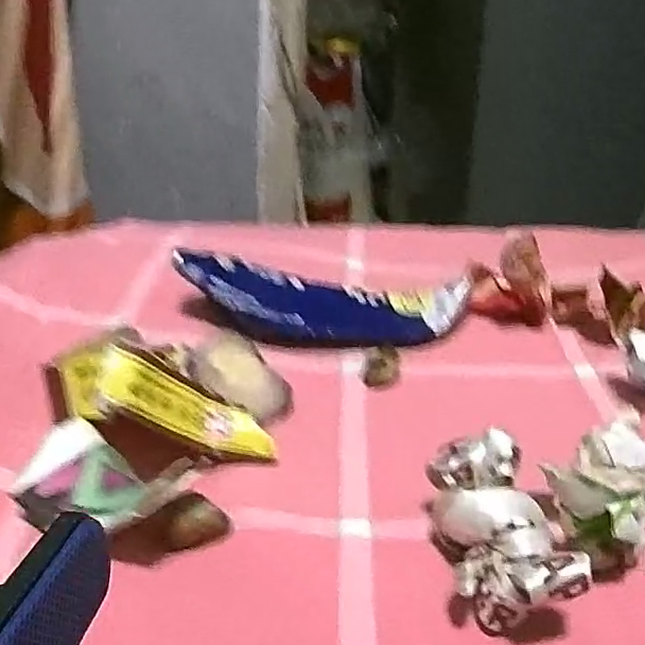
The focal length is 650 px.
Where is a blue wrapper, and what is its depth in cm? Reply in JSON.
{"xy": [273, 303], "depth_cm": 29.7}
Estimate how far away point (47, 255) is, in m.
0.32
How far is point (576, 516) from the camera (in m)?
0.17
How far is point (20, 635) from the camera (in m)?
0.07
